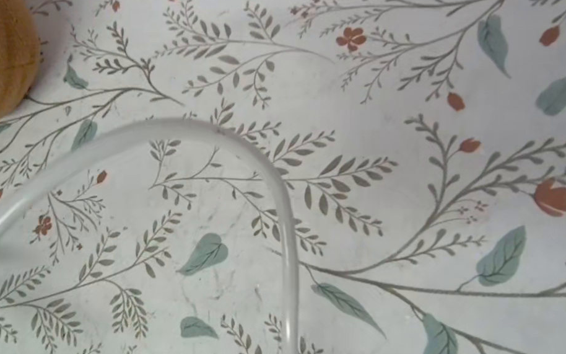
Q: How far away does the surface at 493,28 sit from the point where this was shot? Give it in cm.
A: 25.1 centimetres
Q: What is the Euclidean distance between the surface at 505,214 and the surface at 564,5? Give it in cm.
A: 10.5 centimetres
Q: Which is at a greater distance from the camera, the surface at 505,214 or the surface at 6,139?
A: the surface at 6,139
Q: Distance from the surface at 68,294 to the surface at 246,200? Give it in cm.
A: 12.7 centimetres
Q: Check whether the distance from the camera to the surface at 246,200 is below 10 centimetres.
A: no
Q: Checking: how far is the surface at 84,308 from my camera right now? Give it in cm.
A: 23.6 centimetres
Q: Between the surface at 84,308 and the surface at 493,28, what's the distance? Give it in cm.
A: 27.4 centimetres
